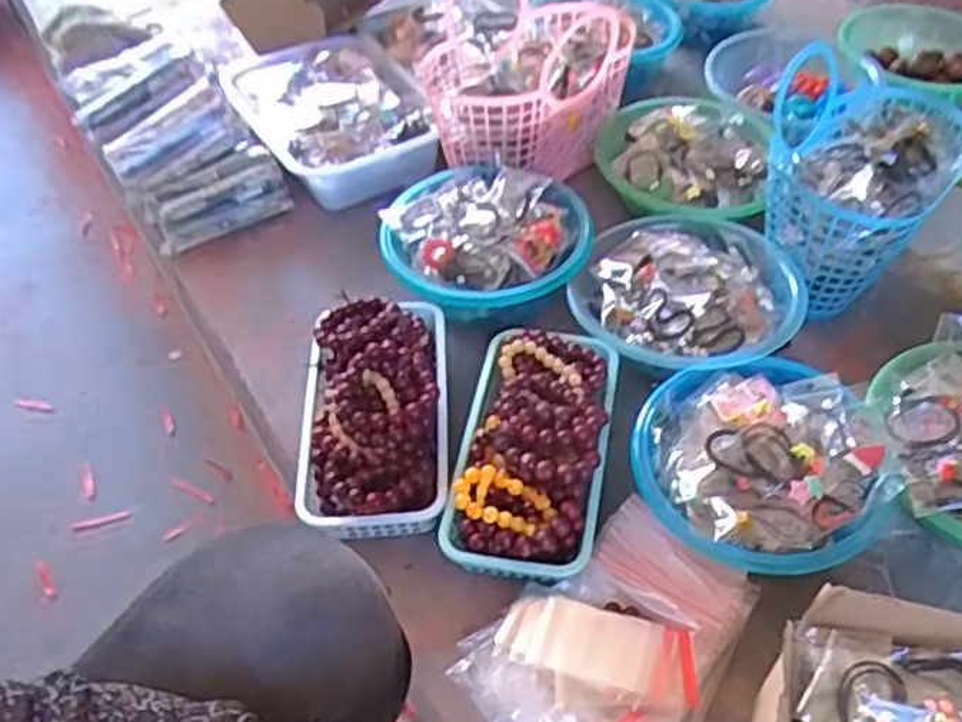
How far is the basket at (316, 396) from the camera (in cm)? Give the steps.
Opposite edges: (399, 301), (397, 537)
Actual size ~ 21.8 cm
Size in the image = sqrt((399 - 397)**2 + (537 - 301)**2) = 236 px
Focal length ~ 810 px
Distance = focal length * actual size / size in the image = 810 * 21.8 / 236 = 74.8 cm
